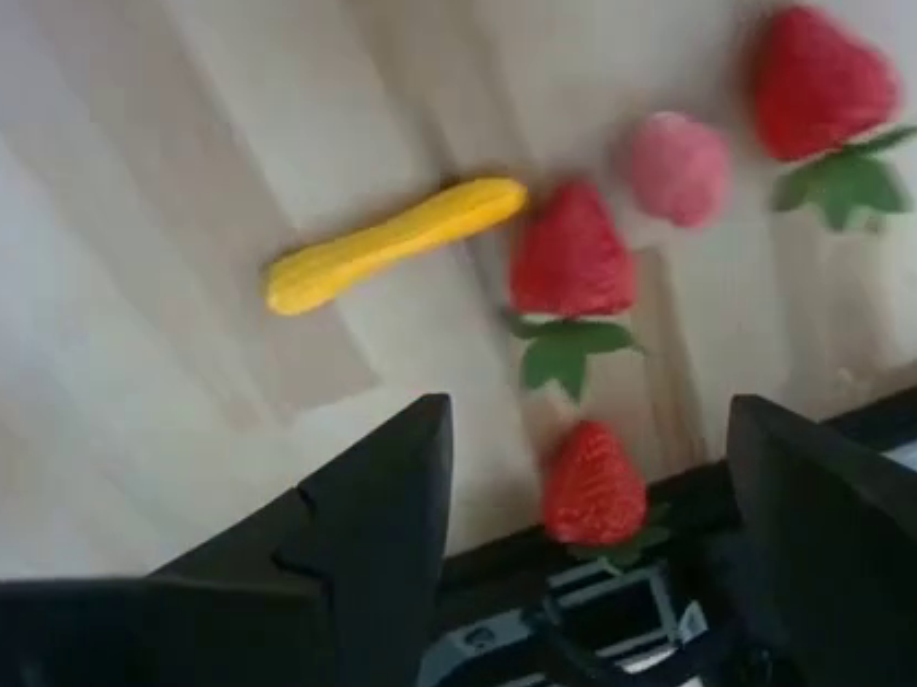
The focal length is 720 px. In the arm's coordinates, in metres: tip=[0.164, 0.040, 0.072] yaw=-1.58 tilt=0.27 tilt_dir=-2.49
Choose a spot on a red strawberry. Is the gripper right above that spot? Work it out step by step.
Red strawberry: pixel (572, 263)
Going straight down, the gripper lands at: (535, 215)
Gap right in the image: about 0.007 m
Gap up in the image: about -0.008 m
Image right, in the arm's axes = (cos(yaw), sin(yaw)) = (cos(-1.58), sin(-1.58)) = (-0.009, -1.000)
Image up, in the arm's axes = (-sin(yaw), cos(yaw)) = (1.000, -0.009)
Move = gap right * image right + gap up * image up = 0.007 * (-0.009, -1.000) + (-0.008) * (1.000, -0.009) = (-0.008, -0.007) m
New position = tip + move = (0.164, 0.040) + (-0.008, -0.007) = (0.156, 0.033) m
Length of the move = sqrt((-0.008)^2 + (-0.007)^2) = 0.011 m
Lined up (within 0.02 m)? 0.011 < 0.02, so yes
